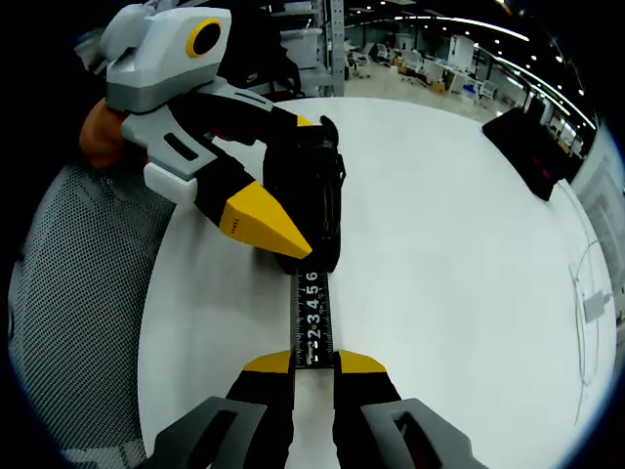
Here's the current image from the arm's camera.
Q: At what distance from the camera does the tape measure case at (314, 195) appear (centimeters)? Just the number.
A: 11.7
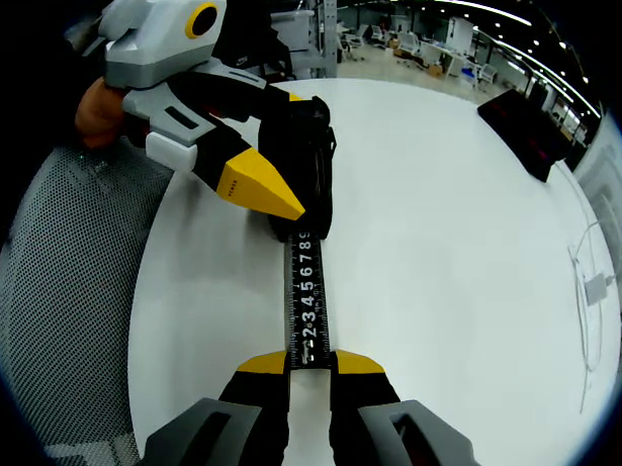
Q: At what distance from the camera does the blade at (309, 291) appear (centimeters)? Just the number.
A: 12.2
